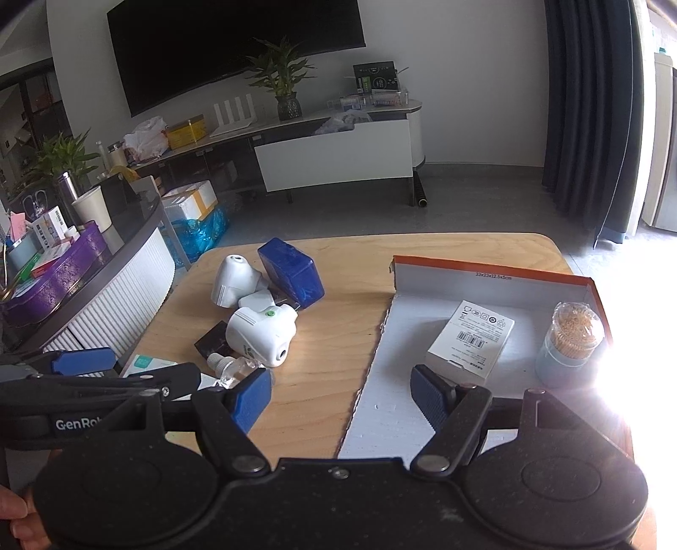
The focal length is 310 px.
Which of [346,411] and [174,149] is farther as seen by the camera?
[174,149]

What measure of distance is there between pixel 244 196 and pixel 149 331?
53.79 inches

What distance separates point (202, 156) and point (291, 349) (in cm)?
132.8

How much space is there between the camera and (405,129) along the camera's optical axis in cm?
98.6

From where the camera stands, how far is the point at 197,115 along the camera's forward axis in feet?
4.47

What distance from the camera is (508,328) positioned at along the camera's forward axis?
0.26 meters

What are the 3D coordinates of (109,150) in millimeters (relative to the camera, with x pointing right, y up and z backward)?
(-1264, 804, -1248)

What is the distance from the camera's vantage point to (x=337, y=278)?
15.65 inches

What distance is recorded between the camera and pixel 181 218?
1147 mm

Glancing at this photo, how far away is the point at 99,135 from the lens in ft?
4.62

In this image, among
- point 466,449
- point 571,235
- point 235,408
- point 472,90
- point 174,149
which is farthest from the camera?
point 174,149

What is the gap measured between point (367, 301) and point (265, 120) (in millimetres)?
1324

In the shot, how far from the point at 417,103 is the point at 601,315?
1.21 meters

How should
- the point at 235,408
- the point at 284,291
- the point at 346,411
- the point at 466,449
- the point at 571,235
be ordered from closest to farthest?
the point at 466,449, the point at 235,408, the point at 346,411, the point at 284,291, the point at 571,235

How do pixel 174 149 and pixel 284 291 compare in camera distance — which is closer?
pixel 284 291

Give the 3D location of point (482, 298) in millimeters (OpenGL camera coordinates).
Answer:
(151, 0, -314)

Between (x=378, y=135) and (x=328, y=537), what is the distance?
1.16 m

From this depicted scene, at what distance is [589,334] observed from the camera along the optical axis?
0.19 metres

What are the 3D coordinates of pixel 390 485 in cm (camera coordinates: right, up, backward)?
(0.9, -3.5, -5.1)

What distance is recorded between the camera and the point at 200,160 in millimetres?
1293

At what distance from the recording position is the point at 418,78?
117.3 centimetres

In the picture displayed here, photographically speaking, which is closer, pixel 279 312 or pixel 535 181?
pixel 279 312

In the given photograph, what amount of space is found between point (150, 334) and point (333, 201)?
1.20 meters
